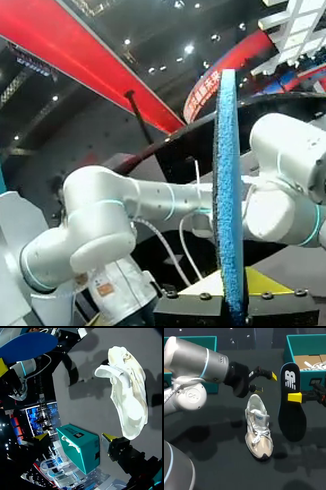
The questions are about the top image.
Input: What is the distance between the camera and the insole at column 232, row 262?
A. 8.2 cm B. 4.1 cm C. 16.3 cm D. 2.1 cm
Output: A
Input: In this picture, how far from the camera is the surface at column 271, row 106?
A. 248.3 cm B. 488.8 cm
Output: A
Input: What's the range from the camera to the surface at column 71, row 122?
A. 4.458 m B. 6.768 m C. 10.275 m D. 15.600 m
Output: B
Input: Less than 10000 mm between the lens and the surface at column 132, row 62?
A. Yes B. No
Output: A
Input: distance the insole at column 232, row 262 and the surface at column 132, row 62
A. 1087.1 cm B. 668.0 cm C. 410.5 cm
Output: B
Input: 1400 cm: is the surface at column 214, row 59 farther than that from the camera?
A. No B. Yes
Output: A
